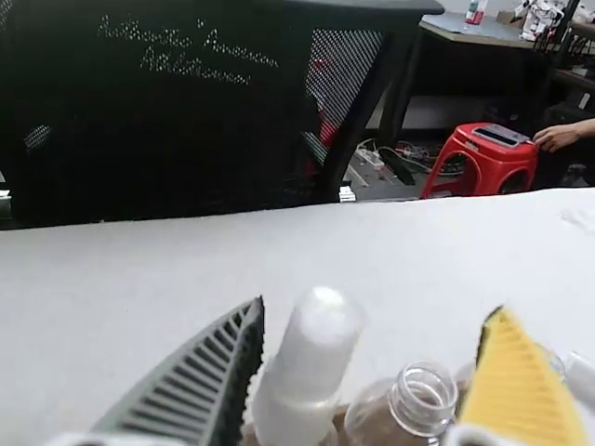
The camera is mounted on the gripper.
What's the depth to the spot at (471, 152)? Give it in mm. about 1346 millimeters
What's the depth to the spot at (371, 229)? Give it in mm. about 368 millimeters
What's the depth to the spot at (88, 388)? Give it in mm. about 220 millimeters
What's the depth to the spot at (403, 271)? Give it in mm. about 336 millimeters
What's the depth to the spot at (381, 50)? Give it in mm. about 455 millimeters
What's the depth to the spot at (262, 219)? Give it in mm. about 347 millimeters
